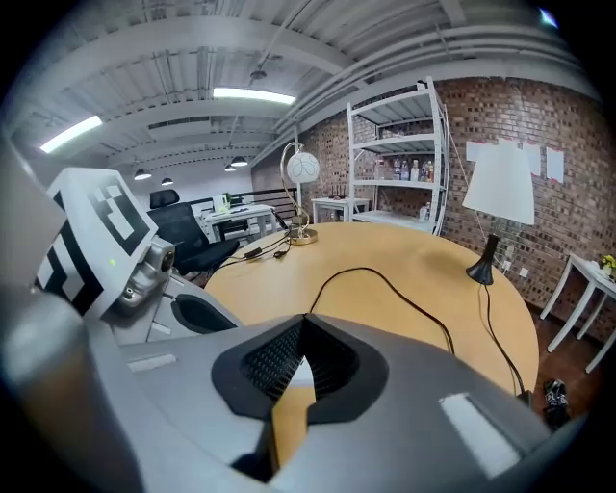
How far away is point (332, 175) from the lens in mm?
2652

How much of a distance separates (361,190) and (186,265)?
2491 millimetres

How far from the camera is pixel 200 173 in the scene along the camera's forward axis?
192.35 inches

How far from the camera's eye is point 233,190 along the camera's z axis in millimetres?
5638

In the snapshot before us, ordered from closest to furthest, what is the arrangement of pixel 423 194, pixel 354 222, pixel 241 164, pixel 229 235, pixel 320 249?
1. pixel 320 249
2. pixel 354 222
3. pixel 423 194
4. pixel 229 235
5. pixel 241 164

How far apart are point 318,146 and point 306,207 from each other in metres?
1.48

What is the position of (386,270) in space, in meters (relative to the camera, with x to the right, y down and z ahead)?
(0.225, 0.073, 0.376)

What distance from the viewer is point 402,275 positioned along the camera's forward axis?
341 millimetres

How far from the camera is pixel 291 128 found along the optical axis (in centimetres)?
309.0

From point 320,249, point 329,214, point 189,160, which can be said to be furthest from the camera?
point 189,160

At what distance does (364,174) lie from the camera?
2.10 m

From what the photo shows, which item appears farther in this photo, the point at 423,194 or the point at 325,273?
the point at 423,194

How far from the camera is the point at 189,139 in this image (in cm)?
300.1

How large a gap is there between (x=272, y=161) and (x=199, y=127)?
269.6 cm

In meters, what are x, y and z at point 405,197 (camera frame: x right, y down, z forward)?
(1.321, -0.615, 1.668)

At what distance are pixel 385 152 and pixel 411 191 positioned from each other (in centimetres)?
63.1

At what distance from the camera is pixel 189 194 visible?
16.162 feet

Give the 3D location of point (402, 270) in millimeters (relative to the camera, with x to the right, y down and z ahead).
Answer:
(274, 74, 366)

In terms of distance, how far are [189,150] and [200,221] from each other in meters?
4.66

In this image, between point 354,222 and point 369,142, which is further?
point 369,142

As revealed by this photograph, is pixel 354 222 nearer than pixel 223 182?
Yes

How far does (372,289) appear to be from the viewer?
12.21 inches

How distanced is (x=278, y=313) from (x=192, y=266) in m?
1.18
